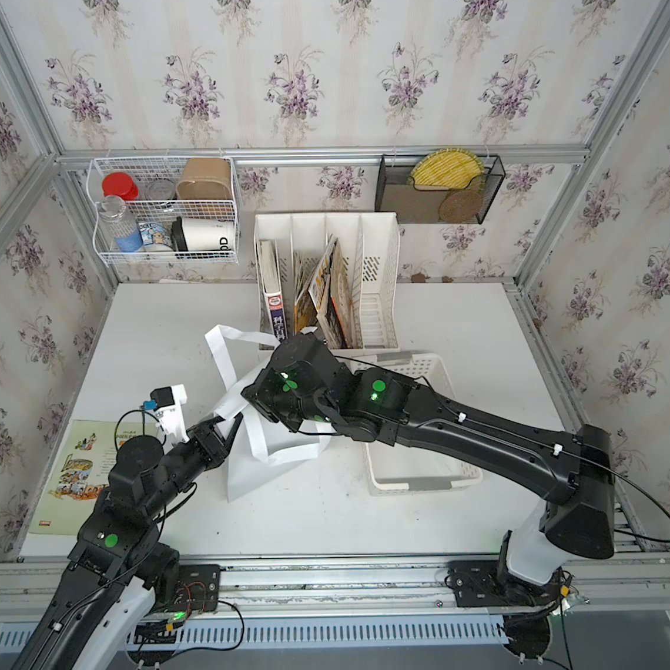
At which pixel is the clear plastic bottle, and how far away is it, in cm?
(120, 228), 92.8 cm
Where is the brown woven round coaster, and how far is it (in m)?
(455, 206), 0.987 m
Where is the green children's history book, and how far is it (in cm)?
(69, 490), 85.4 cm
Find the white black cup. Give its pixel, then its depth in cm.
(187, 234), 93.8 cm
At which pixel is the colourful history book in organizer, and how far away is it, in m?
(339, 317), 0.946 m
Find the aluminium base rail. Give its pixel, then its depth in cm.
(412, 603), 73.8 cm
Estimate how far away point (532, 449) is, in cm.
44.0
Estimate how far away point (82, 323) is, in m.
1.108
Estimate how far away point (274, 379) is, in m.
0.612
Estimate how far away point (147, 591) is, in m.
0.621
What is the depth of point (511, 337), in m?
1.105
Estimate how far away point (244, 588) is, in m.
0.759
